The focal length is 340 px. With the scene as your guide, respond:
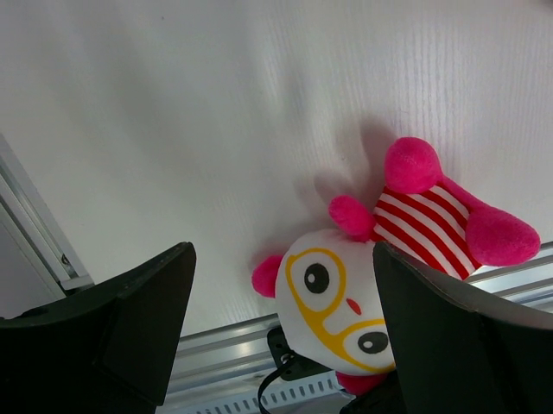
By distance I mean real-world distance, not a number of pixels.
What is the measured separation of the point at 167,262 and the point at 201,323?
0.759 feet

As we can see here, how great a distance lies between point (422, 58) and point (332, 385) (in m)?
0.340

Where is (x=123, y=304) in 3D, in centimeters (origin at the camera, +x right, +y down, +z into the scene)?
(-4.0, 2.4, 8.5)

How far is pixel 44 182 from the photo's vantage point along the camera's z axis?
24.9cm

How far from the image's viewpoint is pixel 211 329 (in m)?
0.328

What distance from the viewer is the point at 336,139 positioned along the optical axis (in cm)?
25.6

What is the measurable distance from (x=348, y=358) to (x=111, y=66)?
25.4 cm

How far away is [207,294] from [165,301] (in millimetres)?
204

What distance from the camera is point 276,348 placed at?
339mm

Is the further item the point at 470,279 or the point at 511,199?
the point at 470,279

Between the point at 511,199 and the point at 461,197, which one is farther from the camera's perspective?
the point at 511,199

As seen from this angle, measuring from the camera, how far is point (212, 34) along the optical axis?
0.714ft

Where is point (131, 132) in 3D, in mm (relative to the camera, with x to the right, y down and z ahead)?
(-107, -54, 240)

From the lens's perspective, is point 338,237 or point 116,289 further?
point 338,237

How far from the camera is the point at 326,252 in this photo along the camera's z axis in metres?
0.246

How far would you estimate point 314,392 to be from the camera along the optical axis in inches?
14.90

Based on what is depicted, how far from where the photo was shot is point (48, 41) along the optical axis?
0.691 ft
